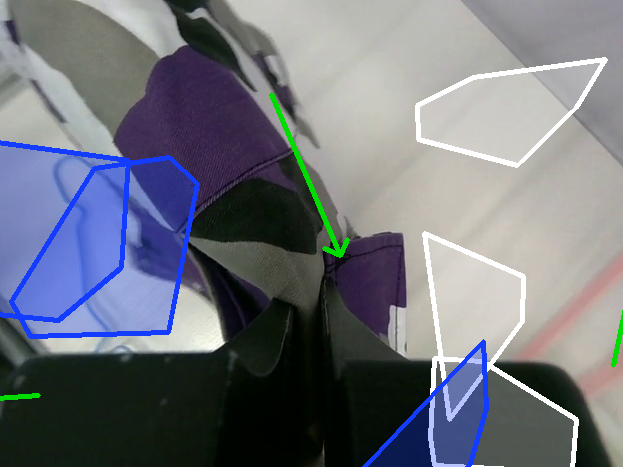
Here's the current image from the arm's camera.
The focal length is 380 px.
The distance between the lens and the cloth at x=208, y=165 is 11.9 centimetres.
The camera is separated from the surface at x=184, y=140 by 12.0 centimetres.
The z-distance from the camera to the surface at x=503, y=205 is 50.9 centimetres.
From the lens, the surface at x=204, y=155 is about 12.0 centimetres away.
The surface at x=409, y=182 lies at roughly 49.5 centimetres from the camera.
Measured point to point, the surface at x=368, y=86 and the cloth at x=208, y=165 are 44.4 centimetres apart.
